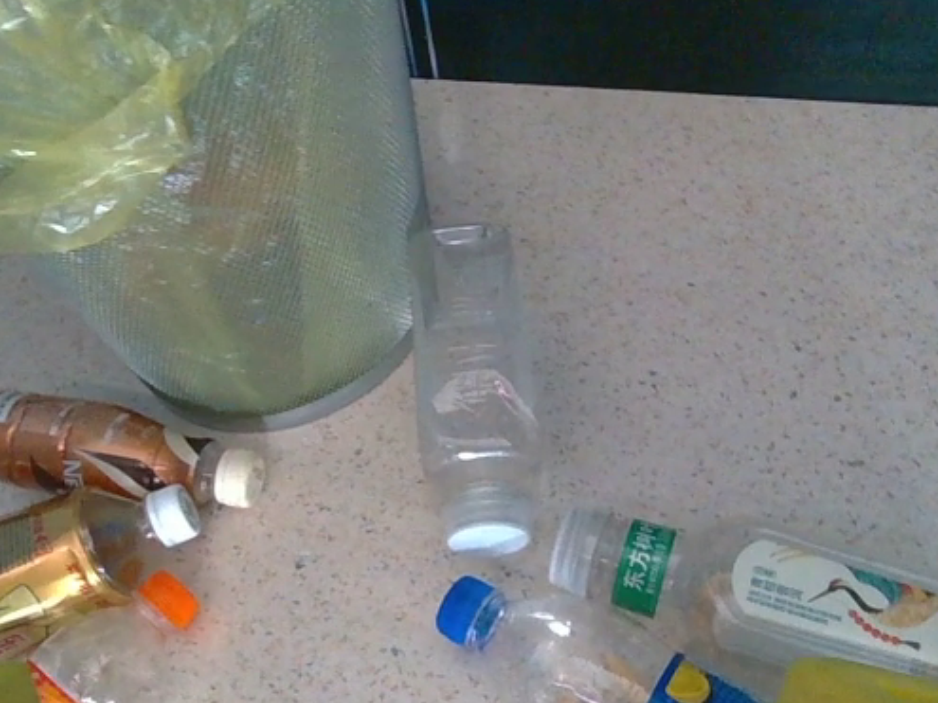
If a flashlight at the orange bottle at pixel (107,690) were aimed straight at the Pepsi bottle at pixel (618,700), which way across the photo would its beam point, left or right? right
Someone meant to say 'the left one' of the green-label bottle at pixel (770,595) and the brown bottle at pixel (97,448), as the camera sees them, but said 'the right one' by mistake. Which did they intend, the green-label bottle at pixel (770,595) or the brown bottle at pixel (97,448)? the brown bottle
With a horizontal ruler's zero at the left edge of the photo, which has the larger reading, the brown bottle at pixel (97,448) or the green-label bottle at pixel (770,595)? the green-label bottle
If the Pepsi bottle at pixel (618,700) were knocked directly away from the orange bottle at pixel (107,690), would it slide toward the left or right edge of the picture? right
